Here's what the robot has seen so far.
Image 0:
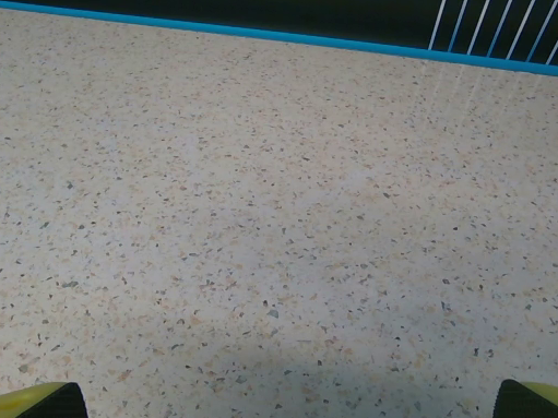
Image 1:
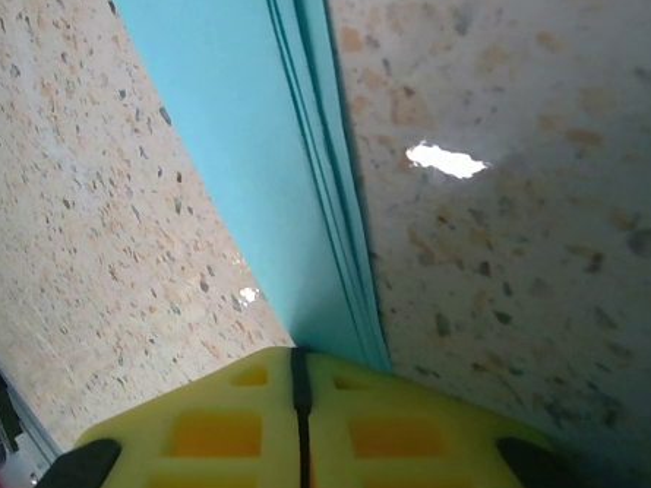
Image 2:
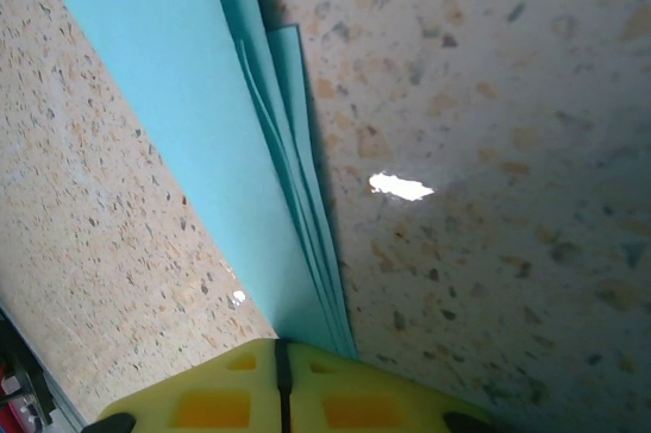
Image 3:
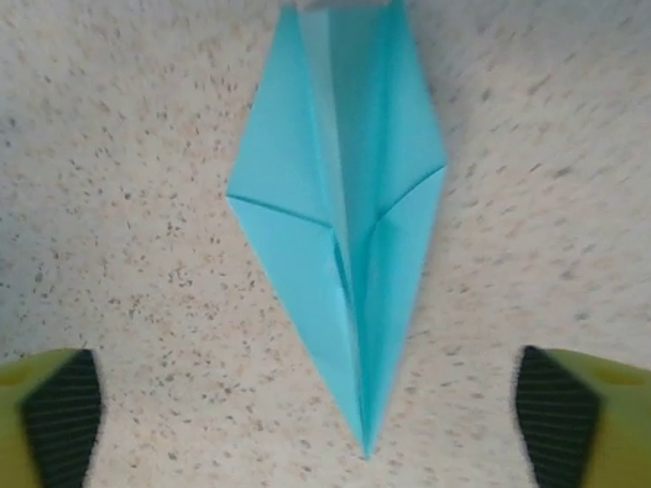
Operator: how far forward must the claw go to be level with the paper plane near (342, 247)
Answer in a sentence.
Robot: Measured along the approach axis, the fingertips are short of the paper plane near (342, 247) by 13 cm.
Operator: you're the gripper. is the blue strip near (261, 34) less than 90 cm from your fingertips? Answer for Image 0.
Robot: Yep
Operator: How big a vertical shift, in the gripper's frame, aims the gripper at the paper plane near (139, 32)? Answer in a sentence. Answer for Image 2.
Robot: In the end effector frame, the vertical misalignment between the approach axis and the paper plane near (139, 32) is 6 cm up.
